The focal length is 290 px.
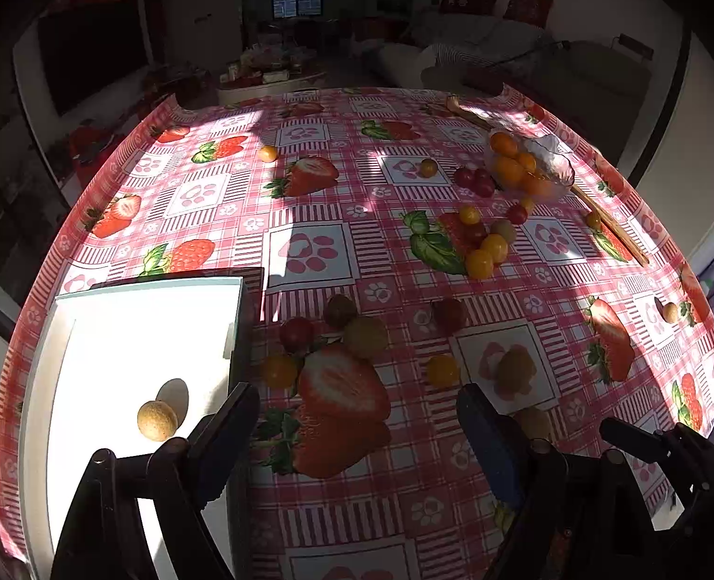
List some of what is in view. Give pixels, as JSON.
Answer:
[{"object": "white tray", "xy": [41, 363]}]

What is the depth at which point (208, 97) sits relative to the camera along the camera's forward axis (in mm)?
2441

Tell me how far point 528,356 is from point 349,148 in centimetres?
31.5

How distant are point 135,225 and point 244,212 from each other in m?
0.148

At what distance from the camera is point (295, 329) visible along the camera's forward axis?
0.562 feet

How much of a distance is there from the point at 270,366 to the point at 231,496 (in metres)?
0.077

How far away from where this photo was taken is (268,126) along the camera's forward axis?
0.397 m

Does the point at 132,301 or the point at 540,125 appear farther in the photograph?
the point at 540,125

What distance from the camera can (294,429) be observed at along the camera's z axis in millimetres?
151

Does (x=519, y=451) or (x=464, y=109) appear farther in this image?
(x=464, y=109)

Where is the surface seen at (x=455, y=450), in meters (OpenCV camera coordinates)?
(0.058, 0.094, 0.144)

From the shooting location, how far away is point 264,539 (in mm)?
109

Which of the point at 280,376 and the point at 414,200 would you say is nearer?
the point at 280,376

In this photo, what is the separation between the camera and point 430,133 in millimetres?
388

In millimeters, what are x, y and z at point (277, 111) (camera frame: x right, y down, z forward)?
(-144, -330, 443)

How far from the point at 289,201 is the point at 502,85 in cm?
113.0

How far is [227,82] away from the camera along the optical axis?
4.606 feet

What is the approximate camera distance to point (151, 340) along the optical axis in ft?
0.573
